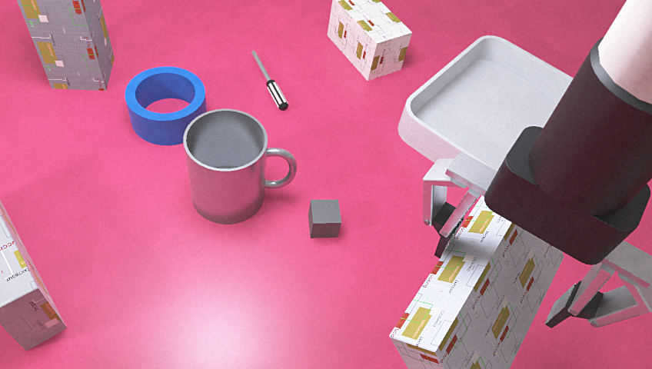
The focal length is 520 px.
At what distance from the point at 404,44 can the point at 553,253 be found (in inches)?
17.33

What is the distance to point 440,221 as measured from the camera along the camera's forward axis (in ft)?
1.265

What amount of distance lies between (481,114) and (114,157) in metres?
0.532

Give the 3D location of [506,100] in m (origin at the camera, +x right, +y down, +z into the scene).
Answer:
(0.286, -0.133, 0.824)

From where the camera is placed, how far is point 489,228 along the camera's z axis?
40.8 centimetres

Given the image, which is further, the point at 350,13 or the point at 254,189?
the point at 350,13

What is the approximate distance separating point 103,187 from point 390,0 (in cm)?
60.9

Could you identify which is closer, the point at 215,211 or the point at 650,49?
the point at 650,49

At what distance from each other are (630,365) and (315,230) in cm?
38.6

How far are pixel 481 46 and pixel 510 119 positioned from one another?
140mm

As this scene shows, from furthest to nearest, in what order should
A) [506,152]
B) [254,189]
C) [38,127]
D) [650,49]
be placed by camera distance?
[506,152], [38,127], [254,189], [650,49]

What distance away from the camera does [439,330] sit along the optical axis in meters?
0.350

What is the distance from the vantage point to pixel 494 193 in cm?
31.4

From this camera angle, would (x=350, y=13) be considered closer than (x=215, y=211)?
No

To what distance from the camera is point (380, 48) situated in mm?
768

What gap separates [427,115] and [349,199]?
0.204 m

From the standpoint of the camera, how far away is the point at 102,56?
712 mm

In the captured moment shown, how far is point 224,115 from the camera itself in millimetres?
603

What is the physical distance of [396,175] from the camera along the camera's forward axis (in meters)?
0.707

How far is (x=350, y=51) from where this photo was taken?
82.4cm

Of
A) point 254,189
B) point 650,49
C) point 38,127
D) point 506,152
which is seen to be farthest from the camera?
point 506,152

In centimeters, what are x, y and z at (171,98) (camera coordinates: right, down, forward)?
(-21.9, -12.3, 73.9)

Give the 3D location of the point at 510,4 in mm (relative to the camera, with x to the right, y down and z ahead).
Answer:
(353, -346, 997)
